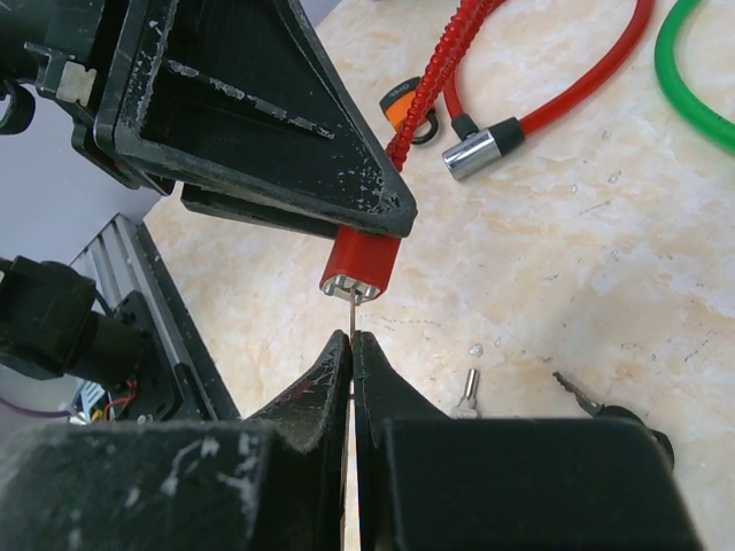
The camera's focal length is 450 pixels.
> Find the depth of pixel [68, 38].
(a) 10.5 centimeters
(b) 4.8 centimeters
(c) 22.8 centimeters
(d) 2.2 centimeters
a
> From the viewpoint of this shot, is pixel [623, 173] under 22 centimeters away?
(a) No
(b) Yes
a
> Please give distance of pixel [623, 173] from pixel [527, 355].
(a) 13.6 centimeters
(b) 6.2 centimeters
a
